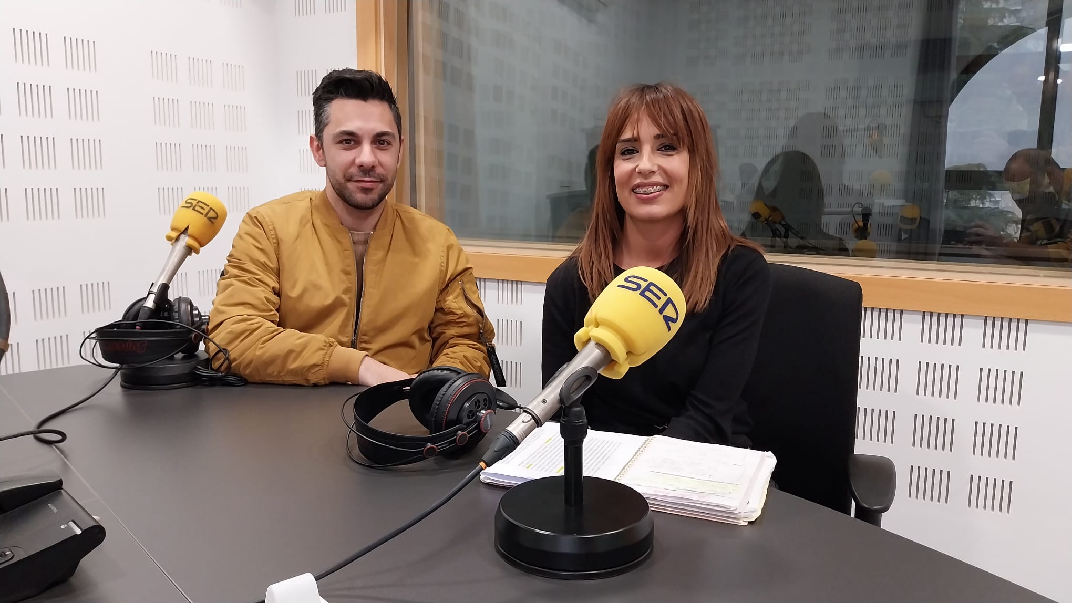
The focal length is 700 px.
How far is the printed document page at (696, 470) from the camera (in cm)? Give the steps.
Endpoints: (622, 472), (765, 493)
Actual size ~ 19.7 cm
Size in pixels = sqrt((765 - 622)**2 + (493 - 472)**2) = 145 px
Depth = focal length * actual size / size in pixels = 700 * 19.7 / 145 = 95.1 cm
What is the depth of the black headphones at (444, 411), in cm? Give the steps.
Endpoints: (349, 426), (517, 402)
Actual size ~ 26.2 cm
Size in pixels = sqrt((517 - 349)**2 + (426 - 402)**2) = 170 px
Depth = focal length * actual size / size in pixels = 700 * 26.2 / 170 = 107.9 cm
